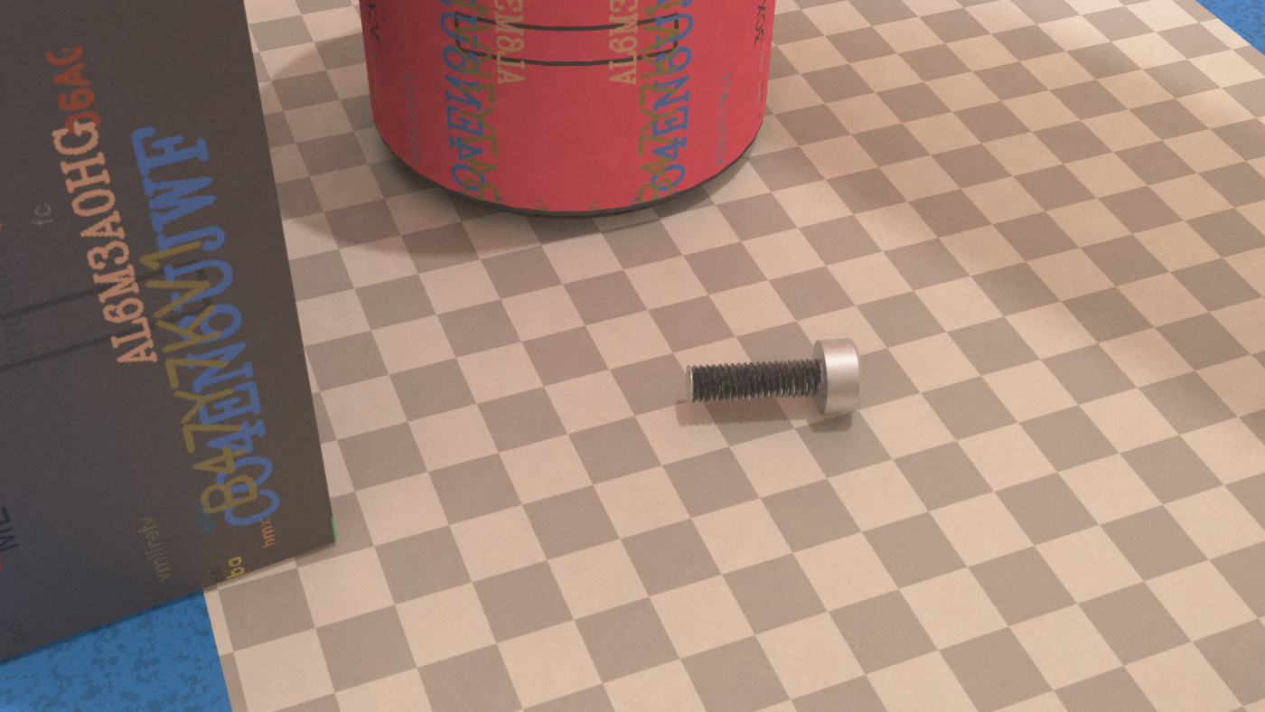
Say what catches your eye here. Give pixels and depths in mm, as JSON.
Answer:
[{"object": "bolt", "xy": [788, 379], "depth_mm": 231}]

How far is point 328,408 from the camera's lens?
23.6 centimetres

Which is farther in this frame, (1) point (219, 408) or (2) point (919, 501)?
(2) point (919, 501)

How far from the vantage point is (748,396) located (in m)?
0.233

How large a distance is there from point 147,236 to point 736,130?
127mm

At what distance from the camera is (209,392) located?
0.188m

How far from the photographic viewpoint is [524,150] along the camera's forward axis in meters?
0.256

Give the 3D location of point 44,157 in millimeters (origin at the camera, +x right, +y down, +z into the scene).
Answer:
(-60, -20, 158)

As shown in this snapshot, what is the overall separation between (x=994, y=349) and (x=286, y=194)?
0.125m

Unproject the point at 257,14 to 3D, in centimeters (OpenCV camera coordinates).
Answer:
(-7.7, -7.0, 31.7)

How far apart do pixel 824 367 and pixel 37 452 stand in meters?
0.111

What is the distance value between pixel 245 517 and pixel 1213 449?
0.466 ft

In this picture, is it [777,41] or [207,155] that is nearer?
[207,155]

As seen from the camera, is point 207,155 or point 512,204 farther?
point 512,204

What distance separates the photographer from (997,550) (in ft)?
0.716

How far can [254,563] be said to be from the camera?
21.1cm

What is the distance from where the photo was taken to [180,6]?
6.07 inches

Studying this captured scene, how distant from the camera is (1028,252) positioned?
26.6cm
